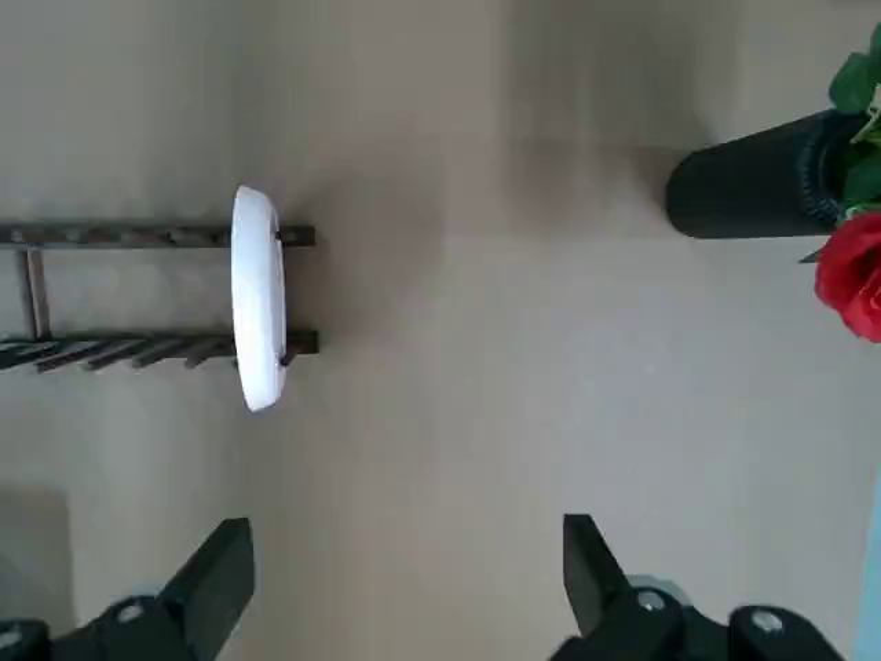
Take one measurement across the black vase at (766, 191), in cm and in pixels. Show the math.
Physical span ≈ 8.7 cm
Opposite edges: (764, 132), (768, 236)
Span in the image = sqrt((768 - 764)^2 + (236 - 132)^2) = 104 px
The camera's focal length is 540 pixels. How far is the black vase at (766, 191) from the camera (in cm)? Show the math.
Distance = focal length * physical span / span in the image = 540 * 8.7 / 104 = 45.2 cm
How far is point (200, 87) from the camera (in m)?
0.50
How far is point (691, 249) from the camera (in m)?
0.58
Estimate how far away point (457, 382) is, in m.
0.57
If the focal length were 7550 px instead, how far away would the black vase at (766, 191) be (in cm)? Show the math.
Distance = focal length * physical span / span in the image = 7550 * 8.7 / 104 = 631.6 cm
